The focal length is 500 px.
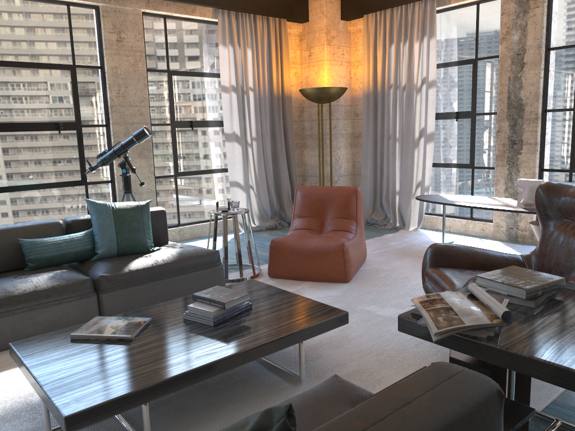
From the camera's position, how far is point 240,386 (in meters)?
2.58

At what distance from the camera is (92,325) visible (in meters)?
2.60

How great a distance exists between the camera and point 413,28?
610 centimetres

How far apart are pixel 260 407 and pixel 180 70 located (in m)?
4.70

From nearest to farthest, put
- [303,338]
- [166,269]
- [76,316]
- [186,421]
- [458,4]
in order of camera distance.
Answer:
[186,421]
[303,338]
[76,316]
[166,269]
[458,4]

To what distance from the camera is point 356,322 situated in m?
3.38

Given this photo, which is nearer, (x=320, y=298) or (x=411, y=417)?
(x=411, y=417)

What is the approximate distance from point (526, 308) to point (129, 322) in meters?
1.91

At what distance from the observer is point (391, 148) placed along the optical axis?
6.43 metres

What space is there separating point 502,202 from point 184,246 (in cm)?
315

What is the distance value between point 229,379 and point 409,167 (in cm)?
428

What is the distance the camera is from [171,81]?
5987mm

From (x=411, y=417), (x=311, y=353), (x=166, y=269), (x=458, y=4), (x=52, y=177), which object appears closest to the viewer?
(x=411, y=417)

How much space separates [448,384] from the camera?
121 centimetres

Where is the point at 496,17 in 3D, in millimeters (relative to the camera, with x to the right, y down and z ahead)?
(2318, -2205, 5533)

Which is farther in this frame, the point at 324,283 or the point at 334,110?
the point at 334,110

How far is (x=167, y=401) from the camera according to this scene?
8.05ft

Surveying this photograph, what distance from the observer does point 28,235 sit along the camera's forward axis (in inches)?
145

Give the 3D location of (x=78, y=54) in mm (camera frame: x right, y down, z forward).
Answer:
(-2213, -1712, 5282)

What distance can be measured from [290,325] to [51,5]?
4.40 meters

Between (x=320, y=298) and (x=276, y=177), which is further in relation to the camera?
(x=276, y=177)

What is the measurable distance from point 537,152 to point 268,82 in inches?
136

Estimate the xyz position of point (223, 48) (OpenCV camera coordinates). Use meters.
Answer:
(-0.80, -2.08, 6.19)
